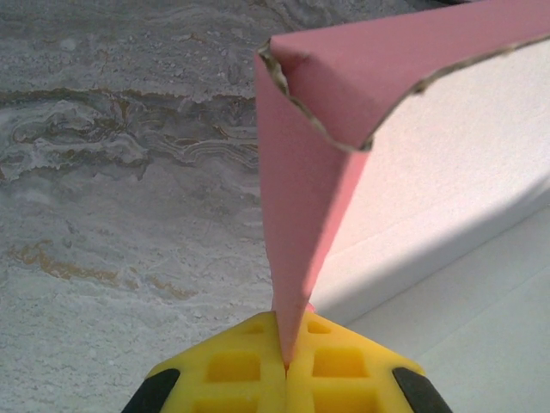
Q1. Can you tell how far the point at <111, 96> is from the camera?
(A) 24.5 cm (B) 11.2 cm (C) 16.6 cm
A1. A

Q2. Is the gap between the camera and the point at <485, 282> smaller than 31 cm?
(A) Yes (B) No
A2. A

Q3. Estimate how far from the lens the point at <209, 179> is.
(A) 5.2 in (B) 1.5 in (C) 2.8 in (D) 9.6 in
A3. D

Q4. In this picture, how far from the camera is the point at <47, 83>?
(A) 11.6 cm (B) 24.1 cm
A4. B

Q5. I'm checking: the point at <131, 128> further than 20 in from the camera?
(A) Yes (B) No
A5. B

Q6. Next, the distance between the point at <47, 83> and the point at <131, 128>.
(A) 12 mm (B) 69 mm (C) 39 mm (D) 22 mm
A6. B

